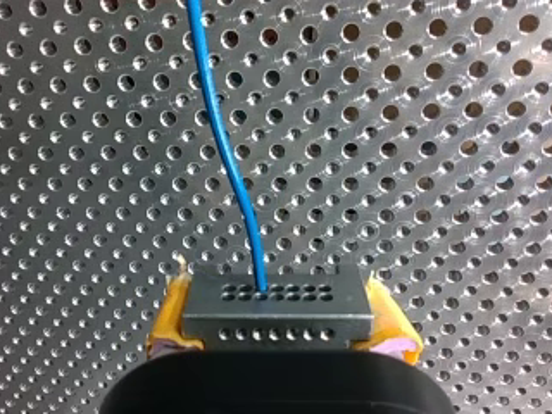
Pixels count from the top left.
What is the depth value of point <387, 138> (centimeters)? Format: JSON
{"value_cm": 27.7}
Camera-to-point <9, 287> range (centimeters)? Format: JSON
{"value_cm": 37.1}
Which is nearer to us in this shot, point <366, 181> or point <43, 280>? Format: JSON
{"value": "point <366, 181>"}
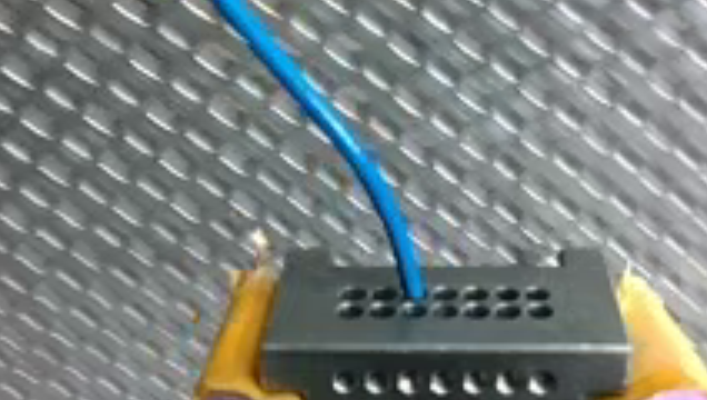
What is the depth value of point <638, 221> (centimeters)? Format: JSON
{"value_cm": 34.8}
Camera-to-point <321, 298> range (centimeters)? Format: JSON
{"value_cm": 13.3}
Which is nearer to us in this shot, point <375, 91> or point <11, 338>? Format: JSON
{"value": "point <375, 91>"}
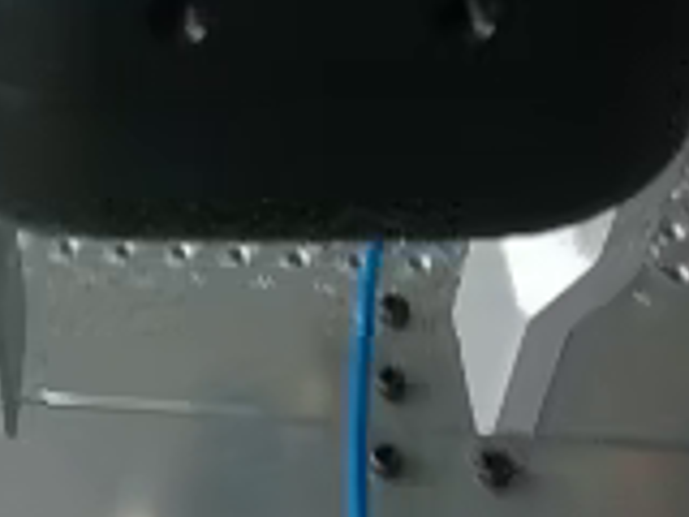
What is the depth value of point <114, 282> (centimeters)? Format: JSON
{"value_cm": 43.5}
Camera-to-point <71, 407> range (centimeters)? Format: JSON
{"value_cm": 39.5}
